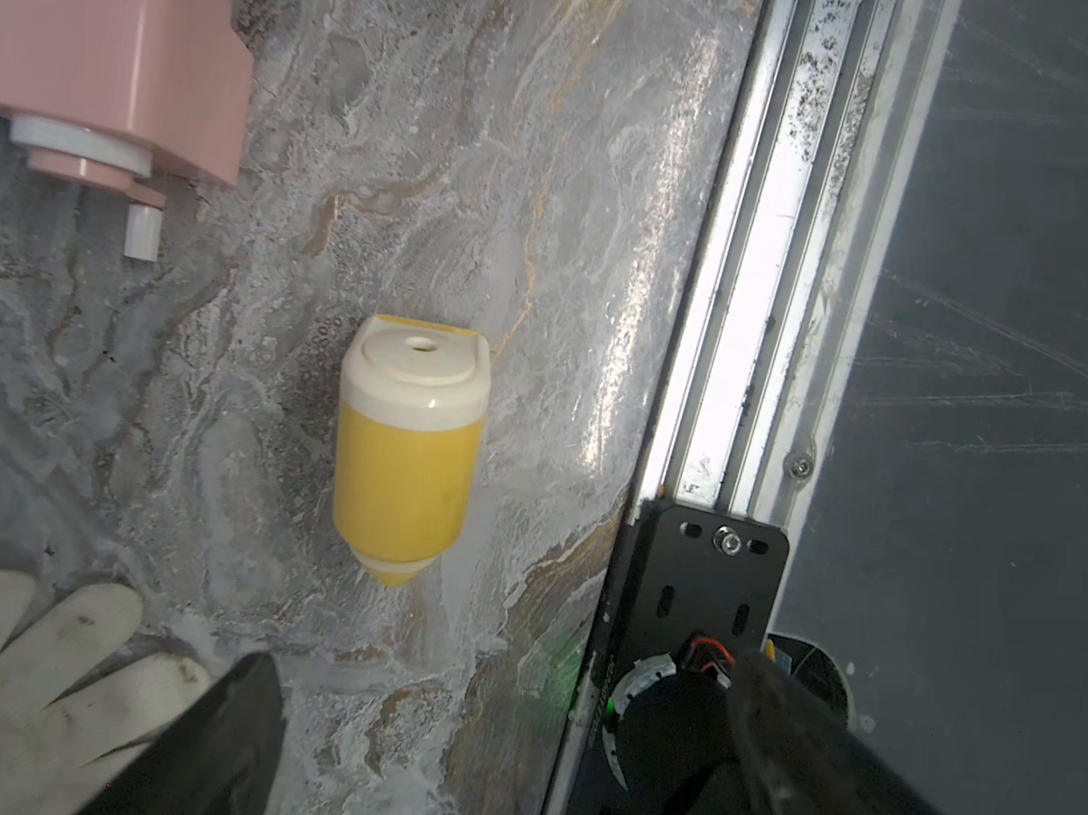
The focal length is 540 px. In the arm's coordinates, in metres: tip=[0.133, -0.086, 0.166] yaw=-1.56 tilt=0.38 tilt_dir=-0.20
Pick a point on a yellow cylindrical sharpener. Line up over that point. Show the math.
Yellow cylindrical sharpener: pixel (416, 376)
Where the gripper would land: (481, 460)
Gap right in the image: about -0.022 m
Gap up in the image: about 0.046 m
Image right, in the arm's axes = (cos(yaw), sin(yaw)) = (cos(-1.56), sin(-1.56)) = (0.011, -1.000)
Image up, in the arm's axes = (-sin(yaw), cos(yaw)) = (1.000, 0.011)
Move = gap right * image right + gap up * image up = -0.022 * (0.011, -1.000) + 0.046 * (1.000, 0.011) = (0.046, 0.023) m
Target = tip + move = (0.133, -0.086) + (0.046, 0.023) = (0.179, -0.063) m
Length of the move = sqrt(0.046^2 + 0.023^2) = 0.051 m
Lined up to begin with (within 0.02 m)? 0.051 >= 0.02, so no
